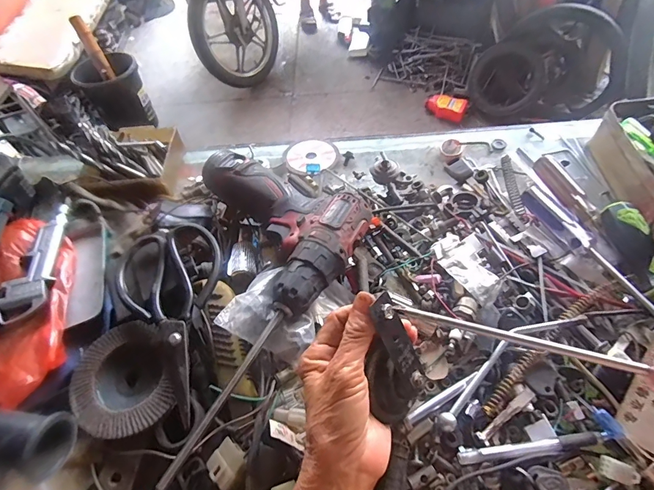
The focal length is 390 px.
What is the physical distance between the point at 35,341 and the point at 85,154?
245 millimetres

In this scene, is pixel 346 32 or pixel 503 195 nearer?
pixel 503 195

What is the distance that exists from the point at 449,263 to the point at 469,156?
183 mm

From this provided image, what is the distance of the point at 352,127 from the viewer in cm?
206.3

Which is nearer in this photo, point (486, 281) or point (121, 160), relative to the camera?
point (486, 281)

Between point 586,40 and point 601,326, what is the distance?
2207 mm

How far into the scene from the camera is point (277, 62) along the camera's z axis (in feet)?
8.492

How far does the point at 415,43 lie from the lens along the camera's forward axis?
238.6 centimetres

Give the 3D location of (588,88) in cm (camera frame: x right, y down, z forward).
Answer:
(142.3, -85.1, 210.4)

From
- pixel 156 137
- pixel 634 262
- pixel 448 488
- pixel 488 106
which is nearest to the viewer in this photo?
pixel 448 488

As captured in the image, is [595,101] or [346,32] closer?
[595,101]

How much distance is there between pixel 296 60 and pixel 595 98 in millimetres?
1774

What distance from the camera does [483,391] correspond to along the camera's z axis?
13.29 inches

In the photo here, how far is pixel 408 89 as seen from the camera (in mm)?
2256

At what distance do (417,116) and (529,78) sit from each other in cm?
70.2

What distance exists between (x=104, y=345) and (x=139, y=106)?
1.988 m

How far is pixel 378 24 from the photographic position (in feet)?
8.165

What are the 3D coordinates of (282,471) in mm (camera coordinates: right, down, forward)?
(-34, 176, 300)

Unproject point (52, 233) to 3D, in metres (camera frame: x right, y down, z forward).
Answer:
(-0.306, -0.013, 0.430)

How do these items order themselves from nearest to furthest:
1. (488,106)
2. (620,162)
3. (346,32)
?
1. (620,162)
2. (488,106)
3. (346,32)

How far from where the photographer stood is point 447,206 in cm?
45.6

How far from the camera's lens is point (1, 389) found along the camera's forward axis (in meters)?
0.343

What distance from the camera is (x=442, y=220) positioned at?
45.7 cm
